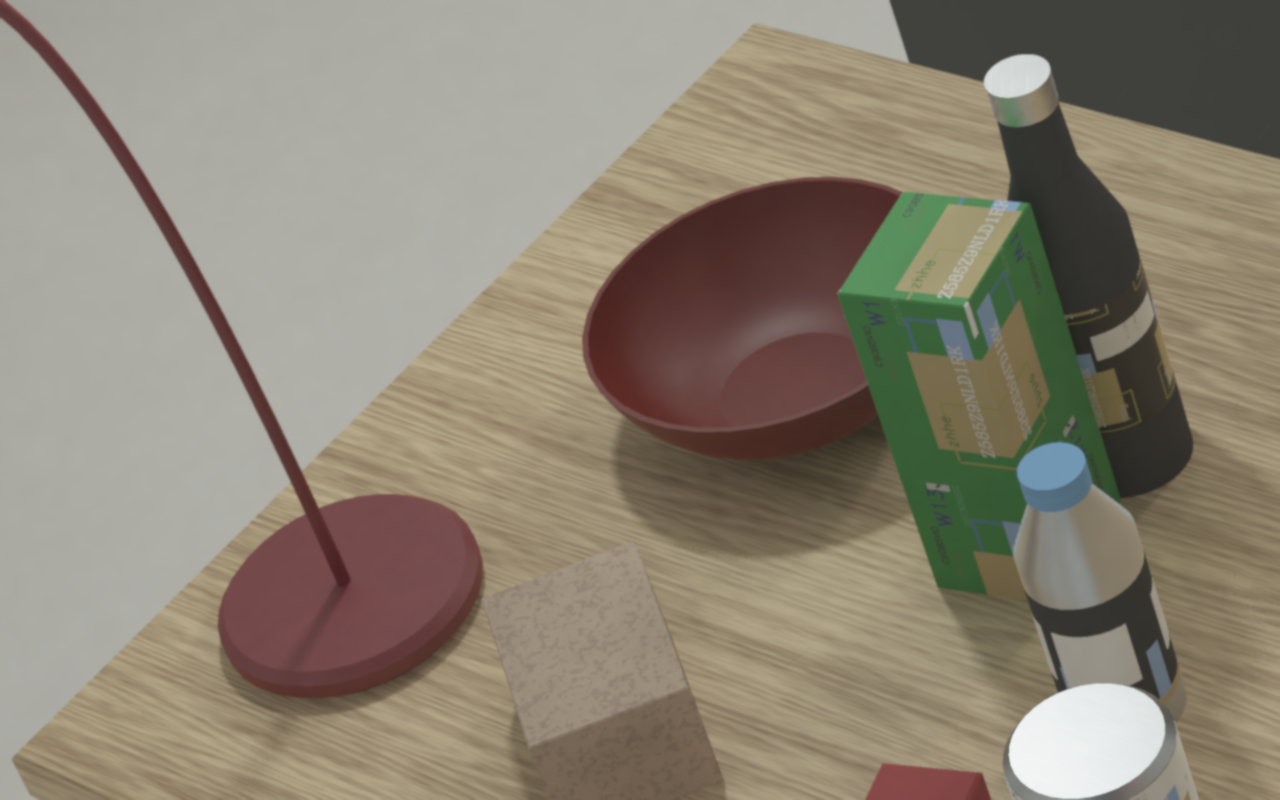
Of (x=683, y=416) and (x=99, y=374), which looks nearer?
(x=683, y=416)

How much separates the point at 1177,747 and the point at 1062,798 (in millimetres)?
54

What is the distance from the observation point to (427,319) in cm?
379.0

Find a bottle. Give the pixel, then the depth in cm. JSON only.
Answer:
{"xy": [1091, 582], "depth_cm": 220.7}

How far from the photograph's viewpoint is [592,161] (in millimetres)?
3881

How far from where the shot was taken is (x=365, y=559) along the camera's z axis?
98.14 inches

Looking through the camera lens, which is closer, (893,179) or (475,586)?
(475,586)

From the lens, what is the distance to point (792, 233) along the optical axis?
2.56 m

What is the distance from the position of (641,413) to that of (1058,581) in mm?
347

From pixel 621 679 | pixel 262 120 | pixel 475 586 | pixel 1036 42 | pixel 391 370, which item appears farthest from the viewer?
pixel 262 120

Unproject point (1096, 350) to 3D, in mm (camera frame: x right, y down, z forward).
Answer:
(209, -23, 2338)

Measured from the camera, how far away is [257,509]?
367.7cm

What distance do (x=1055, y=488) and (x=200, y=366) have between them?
67.58 inches

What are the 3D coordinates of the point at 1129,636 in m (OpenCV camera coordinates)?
(0.214, 0.103, 2.231)

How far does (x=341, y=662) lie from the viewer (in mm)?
2440

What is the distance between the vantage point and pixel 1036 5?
279.0cm

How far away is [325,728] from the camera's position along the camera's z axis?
7.988 ft

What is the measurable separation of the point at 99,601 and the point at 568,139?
544 mm
